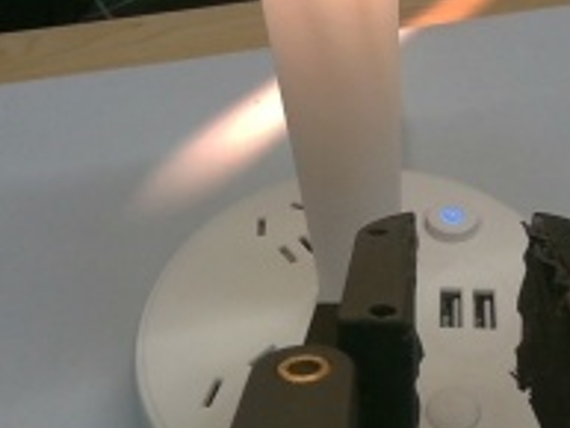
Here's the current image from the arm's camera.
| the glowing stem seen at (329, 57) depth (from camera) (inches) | 4.3 |
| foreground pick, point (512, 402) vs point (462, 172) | point (512, 402) |
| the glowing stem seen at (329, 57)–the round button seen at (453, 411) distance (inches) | 3.3 |
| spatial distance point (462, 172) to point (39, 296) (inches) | 6.1 |
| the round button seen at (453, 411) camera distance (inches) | 5.5 |
